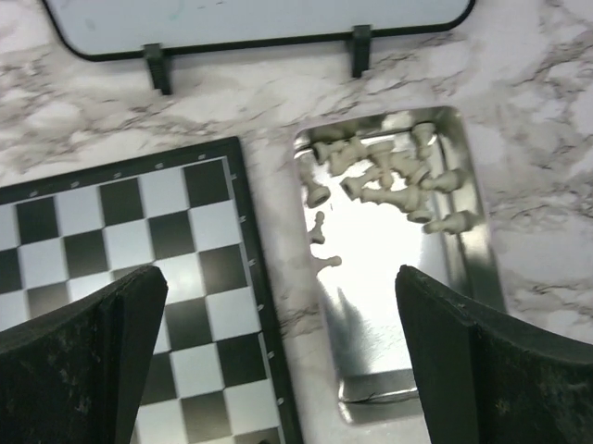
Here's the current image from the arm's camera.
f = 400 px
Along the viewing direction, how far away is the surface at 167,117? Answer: ~314 mm
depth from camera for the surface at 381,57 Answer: ~318 mm
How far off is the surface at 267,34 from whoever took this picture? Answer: ~291 mm
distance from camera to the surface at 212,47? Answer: ~295 mm
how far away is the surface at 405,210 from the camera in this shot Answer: ~300 mm
